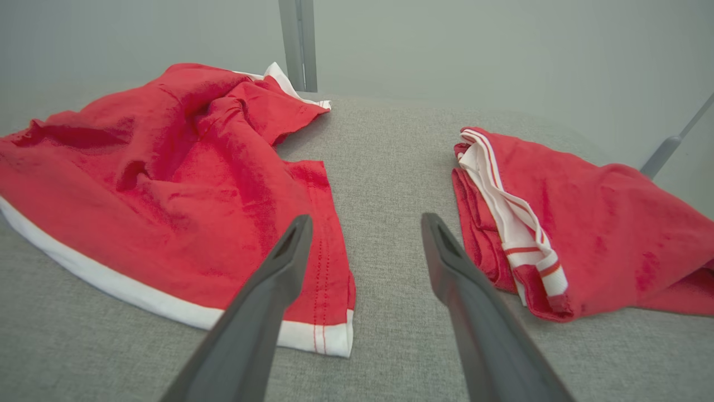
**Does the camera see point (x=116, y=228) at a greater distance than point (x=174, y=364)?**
Yes.

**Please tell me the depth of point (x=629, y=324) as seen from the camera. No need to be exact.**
16 cm.

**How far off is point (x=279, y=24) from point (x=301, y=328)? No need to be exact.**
63 cm.

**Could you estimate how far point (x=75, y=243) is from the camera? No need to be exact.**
17 cm.

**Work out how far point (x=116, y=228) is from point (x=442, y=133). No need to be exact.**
29 cm.

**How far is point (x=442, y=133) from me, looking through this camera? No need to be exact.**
30 cm.

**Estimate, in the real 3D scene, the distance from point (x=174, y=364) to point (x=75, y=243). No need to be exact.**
11 cm.

